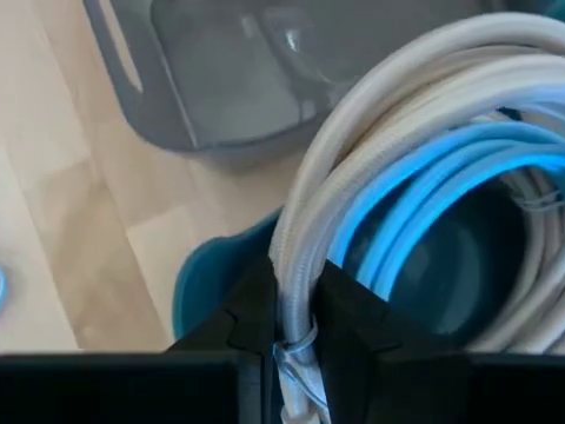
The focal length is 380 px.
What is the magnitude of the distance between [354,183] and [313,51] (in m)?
0.148

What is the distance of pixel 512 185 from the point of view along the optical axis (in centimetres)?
14.3

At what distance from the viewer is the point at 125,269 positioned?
0.203 metres

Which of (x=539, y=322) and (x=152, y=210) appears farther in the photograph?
(x=152, y=210)

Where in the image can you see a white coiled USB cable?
(449, 130)

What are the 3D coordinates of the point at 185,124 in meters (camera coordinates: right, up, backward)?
(-0.055, 0.049, -0.211)

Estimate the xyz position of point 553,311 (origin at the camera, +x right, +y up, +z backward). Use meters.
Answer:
(0.087, -0.032, -0.127)

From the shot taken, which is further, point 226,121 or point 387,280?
point 226,121

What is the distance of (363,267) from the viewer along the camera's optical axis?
0.118 m

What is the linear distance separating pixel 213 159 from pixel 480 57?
0.468 feet

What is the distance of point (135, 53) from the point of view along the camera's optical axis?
0.705ft

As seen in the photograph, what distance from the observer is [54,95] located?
213 millimetres

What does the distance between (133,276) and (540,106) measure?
0.190 metres

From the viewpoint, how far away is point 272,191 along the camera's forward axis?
0.677ft

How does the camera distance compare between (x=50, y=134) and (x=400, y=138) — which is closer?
(x=400, y=138)

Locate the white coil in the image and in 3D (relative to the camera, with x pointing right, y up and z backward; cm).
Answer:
[296, 265], at (0.3, -1.3, -9.0)

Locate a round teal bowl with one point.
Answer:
(201, 277)

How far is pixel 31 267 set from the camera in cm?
20.3

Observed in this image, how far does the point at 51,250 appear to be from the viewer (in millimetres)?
204

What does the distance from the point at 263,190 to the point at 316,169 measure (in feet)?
0.380
